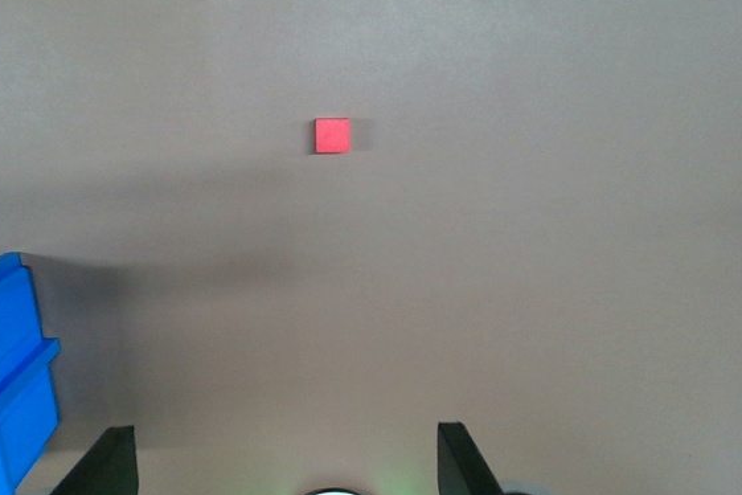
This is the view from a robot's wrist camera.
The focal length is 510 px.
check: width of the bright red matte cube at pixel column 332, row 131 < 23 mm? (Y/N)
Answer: N
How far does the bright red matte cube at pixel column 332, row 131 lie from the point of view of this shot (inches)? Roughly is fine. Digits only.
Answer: 21
